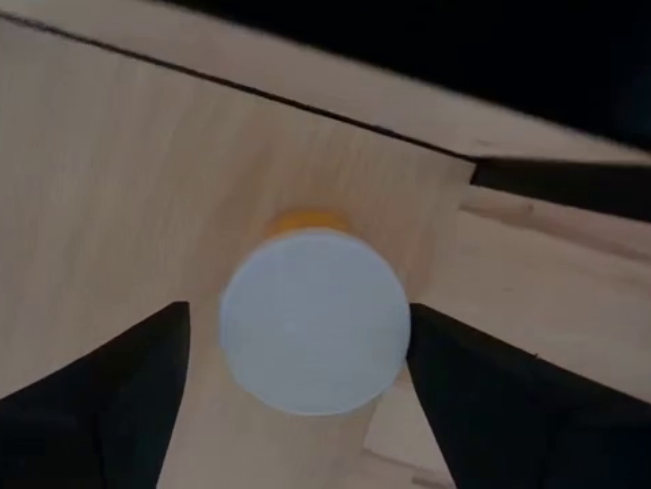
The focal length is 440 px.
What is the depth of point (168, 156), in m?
0.165
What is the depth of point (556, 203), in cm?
20.0
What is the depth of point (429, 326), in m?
0.094
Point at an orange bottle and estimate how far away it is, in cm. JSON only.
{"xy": [316, 322], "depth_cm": 10.3}
